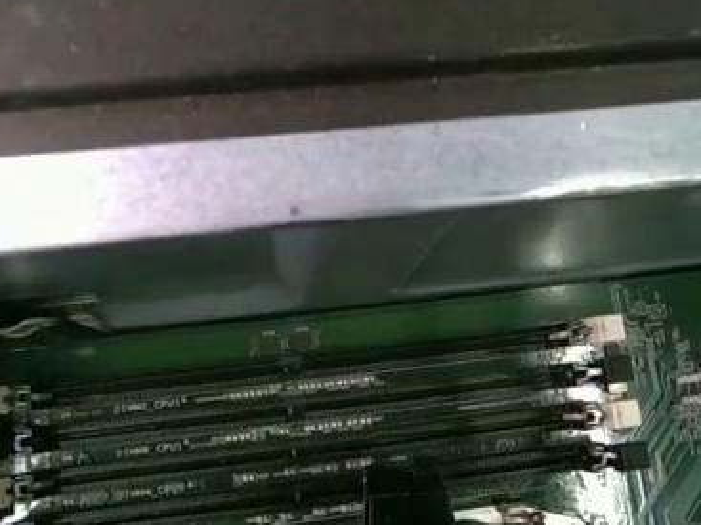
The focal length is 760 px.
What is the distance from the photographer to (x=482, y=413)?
7.75 inches

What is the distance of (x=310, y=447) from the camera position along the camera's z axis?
0.633 ft

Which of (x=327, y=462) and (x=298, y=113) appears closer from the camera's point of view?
(x=298, y=113)

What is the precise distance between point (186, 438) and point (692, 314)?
0.138m

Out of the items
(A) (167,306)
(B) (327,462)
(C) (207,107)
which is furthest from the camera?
(B) (327,462)

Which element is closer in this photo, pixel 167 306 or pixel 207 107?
pixel 207 107

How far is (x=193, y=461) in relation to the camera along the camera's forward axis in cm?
19.1

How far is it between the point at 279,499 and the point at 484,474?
51 millimetres

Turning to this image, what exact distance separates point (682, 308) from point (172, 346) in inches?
5.39

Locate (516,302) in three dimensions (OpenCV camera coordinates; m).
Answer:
(0.044, 0.010, 0.201)

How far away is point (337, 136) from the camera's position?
2.09 inches

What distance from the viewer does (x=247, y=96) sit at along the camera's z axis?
53 mm

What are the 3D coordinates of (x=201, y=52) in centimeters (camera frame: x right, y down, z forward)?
(-1.0, -1.5, 5.2)

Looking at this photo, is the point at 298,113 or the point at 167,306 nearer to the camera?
the point at 298,113

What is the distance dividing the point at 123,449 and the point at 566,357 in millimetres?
113

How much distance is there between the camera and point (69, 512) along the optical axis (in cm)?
18.6

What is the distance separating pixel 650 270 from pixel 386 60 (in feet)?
0.558

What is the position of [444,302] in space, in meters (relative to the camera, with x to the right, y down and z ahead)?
(0.024, 0.010, 0.194)

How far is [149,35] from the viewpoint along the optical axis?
0.052m

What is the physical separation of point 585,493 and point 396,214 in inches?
6.58

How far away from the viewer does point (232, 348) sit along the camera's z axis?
196 millimetres

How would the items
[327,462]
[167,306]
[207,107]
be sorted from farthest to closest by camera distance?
1. [327,462]
2. [167,306]
3. [207,107]

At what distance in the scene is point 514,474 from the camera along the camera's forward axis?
195mm
